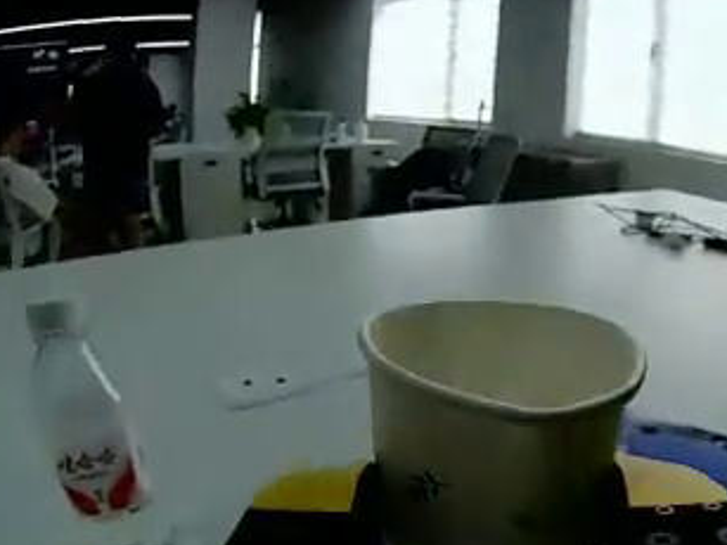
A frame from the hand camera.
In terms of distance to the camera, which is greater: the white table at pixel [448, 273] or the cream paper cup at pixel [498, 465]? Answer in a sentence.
From the camera's viewpoint, the farther of the white table at pixel [448, 273] and the cream paper cup at pixel [498, 465] is the white table.
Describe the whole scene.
A pale paper cup is close to the camera, with a clear bottle with a red and white label standing to its left on a large white surface. Behind them is a dim office with chairs, a green plant, a person in dark clothes and bright windows. Some cables lie on the far right of the surface.
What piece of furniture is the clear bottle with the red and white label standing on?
Table
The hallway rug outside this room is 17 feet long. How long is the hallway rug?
17 feet
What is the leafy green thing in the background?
A plant
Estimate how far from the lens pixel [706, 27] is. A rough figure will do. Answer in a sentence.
Relative to the camera, pixel [706, 27] sits at a depth of 72 in.
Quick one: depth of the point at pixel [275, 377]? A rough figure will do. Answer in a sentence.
The point at pixel [275, 377] appears at a camera distance of 19 in.
